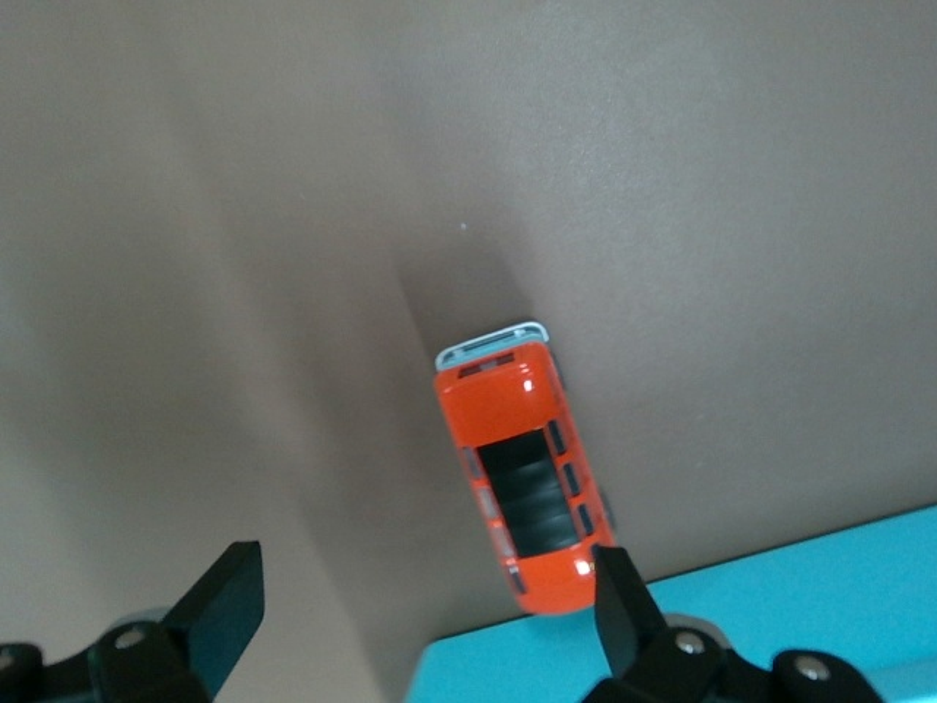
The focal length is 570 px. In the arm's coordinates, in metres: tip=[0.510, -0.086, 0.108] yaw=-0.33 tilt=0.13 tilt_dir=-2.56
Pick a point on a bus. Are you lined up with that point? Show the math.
Bus: at (516, 476)
Where the gripper would land: (456, 469)
Offset right in the image ≈ 0.024 m
Offset up in the image ≈ 0.001 m
Image right, in the arm's axes = (cos(yaw), sin(yaw)) = (cos(-0.33), sin(-0.33)) = (0.946, -0.324)
Image up, in the arm's axes = (-sin(yaw), cos(yaw)) = (0.324, 0.946)
Move = offset right × image right + offset up × image up = 0.024 × (0.946, -0.324) + 0.001 × (0.324, 0.946) = (0.023, -0.007) m
Target = tip + move = (0.510, -0.086) + (0.023, -0.007) = (0.533, -0.093) m
Distance to move = √(0.023² + (-0.007)²) = 0.024 m
Lined up (within 0.02 m)? 0.024 ≥ 0.02, so no
